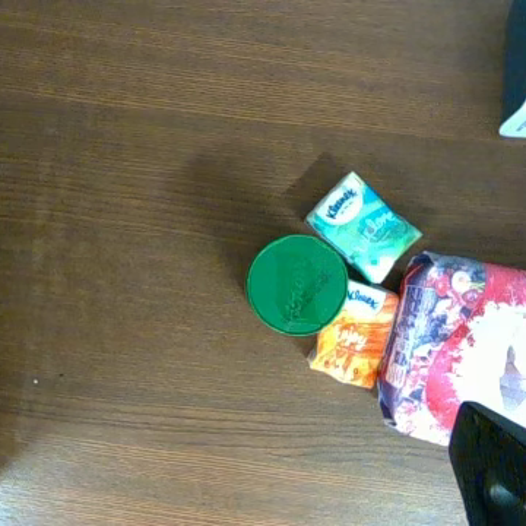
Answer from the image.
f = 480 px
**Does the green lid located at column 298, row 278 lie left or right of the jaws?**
right

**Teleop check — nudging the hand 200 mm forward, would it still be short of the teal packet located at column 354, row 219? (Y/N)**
Y

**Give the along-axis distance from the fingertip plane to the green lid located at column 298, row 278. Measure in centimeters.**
20.4

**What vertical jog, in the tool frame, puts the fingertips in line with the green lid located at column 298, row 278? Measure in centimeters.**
7.2 down

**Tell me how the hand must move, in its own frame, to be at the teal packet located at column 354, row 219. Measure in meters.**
0.101 to the right, then 0.056 down, then 0.268 forward

